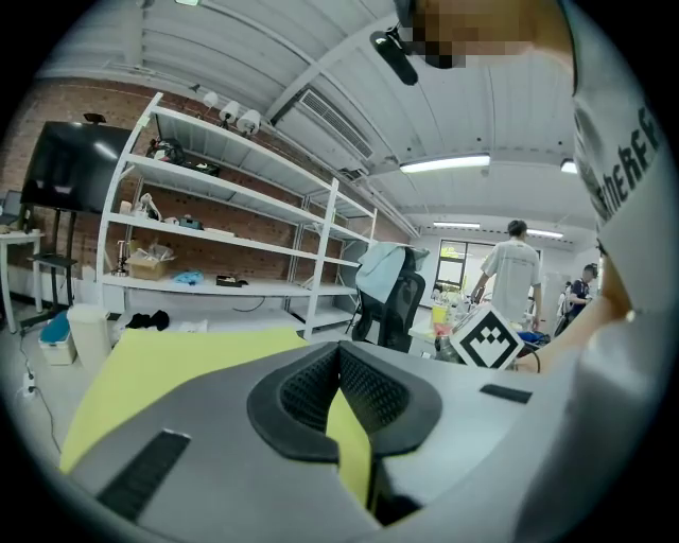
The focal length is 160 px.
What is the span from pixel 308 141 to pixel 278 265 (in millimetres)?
1791

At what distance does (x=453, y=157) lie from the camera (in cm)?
144.9

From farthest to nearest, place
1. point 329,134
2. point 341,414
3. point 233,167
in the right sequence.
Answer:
1. point 329,134
2. point 233,167
3. point 341,414

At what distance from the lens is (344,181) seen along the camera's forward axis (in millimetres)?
2758

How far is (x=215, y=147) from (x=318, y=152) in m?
1.434

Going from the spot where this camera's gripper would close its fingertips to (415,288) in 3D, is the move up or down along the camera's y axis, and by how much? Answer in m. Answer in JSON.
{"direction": "down", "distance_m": 0.076}

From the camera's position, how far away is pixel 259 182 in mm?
1758

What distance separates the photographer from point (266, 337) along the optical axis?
0.543 metres

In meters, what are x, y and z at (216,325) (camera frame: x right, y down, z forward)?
(-1.139, 0.561, 1.270)

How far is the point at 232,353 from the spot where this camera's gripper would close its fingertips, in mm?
457

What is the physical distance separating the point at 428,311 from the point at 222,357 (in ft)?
19.233

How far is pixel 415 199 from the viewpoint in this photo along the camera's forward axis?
356.8cm

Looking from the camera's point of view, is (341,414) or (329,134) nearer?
(341,414)

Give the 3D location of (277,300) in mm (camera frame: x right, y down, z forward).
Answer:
(-828, 482, 2150)

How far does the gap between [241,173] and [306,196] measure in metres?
0.936

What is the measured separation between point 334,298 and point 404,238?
379.2cm

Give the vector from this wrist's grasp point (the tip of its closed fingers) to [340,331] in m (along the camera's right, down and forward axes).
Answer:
(0.049, 0.916, 2.170)

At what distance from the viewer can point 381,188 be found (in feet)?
11.111

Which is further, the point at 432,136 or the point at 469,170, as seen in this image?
the point at 469,170

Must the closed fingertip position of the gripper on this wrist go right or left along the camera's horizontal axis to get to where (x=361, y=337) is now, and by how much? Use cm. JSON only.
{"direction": "right", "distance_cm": 17.5}

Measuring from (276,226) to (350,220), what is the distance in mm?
1481

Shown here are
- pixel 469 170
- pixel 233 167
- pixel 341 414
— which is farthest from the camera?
pixel 469 170

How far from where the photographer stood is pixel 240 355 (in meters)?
0.386

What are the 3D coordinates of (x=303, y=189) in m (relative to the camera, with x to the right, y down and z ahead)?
(-0.427, -1.027, 1.977)

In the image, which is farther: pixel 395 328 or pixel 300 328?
pixel 300 328

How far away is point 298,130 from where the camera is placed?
1.655 m

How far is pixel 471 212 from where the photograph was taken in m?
2.974
